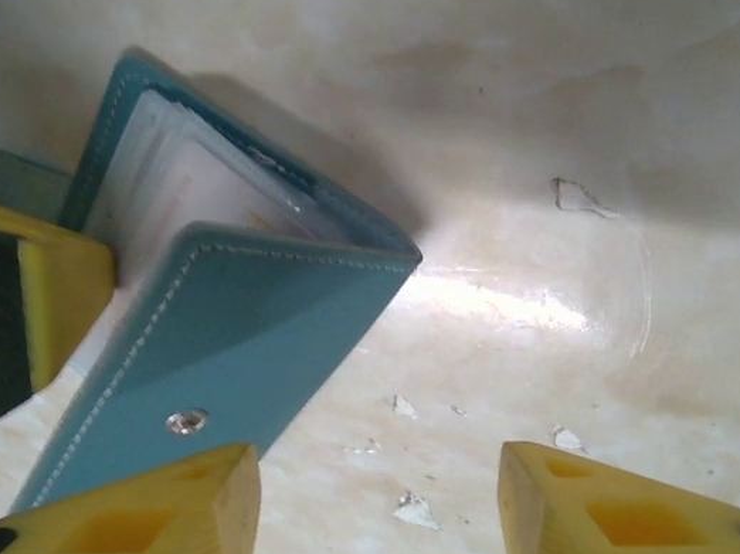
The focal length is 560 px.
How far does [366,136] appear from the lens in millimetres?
134

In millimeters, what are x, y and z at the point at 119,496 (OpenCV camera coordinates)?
(-32, 29, 73)

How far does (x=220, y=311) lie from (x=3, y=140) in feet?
0.358

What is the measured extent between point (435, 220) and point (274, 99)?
0.050 meters

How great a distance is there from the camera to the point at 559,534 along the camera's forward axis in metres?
0.066

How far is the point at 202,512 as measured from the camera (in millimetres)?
69

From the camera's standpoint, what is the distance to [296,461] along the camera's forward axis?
18.7 cm

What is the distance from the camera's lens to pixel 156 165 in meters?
0.138

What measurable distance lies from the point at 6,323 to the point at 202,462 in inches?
2.43

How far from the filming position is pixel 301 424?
0.587 ft

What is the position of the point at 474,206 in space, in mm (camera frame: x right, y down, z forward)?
(26, -17, 136)

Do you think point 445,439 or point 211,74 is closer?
point 211,74

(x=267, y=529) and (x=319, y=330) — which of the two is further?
(x=267, y=529)

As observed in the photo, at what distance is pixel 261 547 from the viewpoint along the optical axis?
0.690ft

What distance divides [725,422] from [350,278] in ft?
0.359

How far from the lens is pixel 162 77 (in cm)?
13.6

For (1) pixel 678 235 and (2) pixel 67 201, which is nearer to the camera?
(1) pixel 678 235
